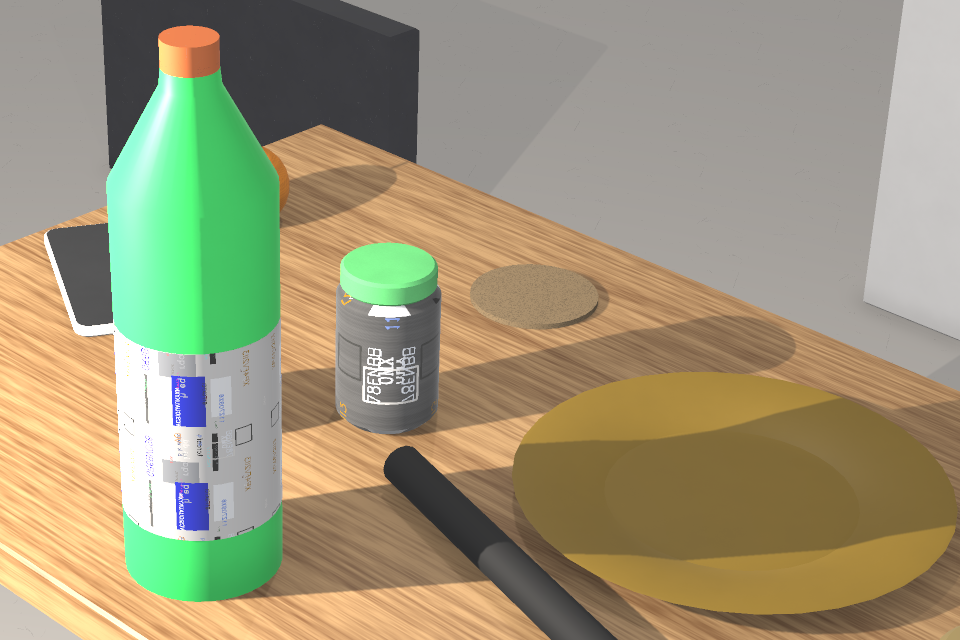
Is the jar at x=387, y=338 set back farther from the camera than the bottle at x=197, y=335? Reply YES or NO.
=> YES
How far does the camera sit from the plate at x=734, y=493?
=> The plate at x=734, y=493 sits about 4.2 ft away.
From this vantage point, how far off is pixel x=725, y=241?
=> 11.2 ft.
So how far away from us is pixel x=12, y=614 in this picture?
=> It's 8.2 ft away.
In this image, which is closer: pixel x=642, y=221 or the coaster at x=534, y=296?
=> It looks like the coaster at x=534, y=296 is nearer.
